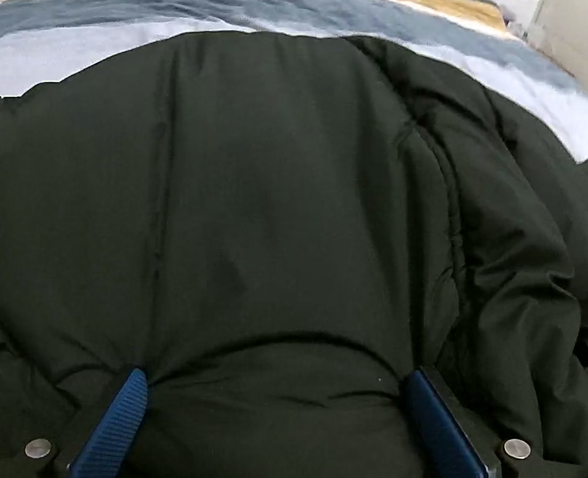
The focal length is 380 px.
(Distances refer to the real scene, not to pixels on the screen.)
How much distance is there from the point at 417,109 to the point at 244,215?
0.274ft

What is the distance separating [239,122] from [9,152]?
9.4 cm

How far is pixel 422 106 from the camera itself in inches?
5.54

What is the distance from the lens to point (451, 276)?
119 mm

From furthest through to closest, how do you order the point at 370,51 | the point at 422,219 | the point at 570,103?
1. the point at 570,103
2. the point at 370,51
3. the point at 422,219

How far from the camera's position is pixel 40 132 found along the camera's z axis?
12.2 centimetres

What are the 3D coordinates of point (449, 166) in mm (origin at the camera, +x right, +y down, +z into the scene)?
(56, -27, 128)

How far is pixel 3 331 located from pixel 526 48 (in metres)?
1.220

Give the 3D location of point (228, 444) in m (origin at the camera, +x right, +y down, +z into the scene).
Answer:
(-0.017, 0.054, 0.089)

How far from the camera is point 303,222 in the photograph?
116 mm

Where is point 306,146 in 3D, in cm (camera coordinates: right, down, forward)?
(0.4, -3.1, 12.6)

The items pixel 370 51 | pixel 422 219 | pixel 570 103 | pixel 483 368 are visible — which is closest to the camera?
pixel 483 368

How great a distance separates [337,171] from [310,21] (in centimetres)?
52.8

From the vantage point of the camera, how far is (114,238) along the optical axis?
0.110 metres

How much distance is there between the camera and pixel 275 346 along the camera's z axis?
10.5 centimetres

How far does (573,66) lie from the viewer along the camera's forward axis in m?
1.235

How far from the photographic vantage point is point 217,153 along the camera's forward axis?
0.120 m

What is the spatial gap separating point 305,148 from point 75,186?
80 millimetres

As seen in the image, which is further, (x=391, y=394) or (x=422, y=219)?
(x=422, y=219)

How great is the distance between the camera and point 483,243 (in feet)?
0.390

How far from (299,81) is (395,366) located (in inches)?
4.43

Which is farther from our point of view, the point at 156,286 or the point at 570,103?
the point at 570,103
